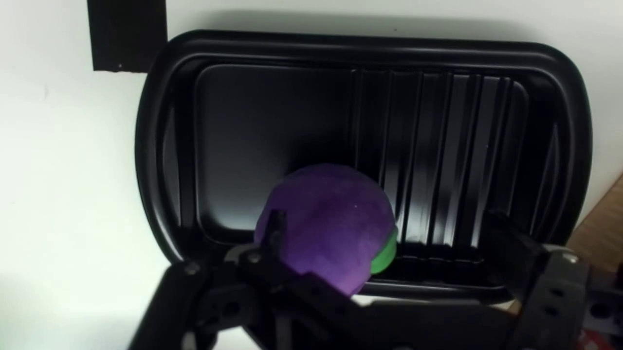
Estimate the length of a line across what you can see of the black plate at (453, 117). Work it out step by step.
Actual size ≈ 25.6 cm
Edge pixels: (136, 157), (587, 175)
Size in pixels = √((587 − 136)² + (175 − 157)²) = 451 px
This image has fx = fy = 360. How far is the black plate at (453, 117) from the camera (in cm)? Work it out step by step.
Depth = focal length × actual size ÷ size in pixels = 360 × 25.6 ÷ 451 = 20.4 cm
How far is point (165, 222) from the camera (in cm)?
22.1
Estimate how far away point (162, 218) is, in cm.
22.0
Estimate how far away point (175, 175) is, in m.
0.222
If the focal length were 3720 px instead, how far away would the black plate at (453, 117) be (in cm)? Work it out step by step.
Depth = focal length × actual size ÷ size in pixels = 3720 × 25.6 ÷ 451 = 211.2 cm
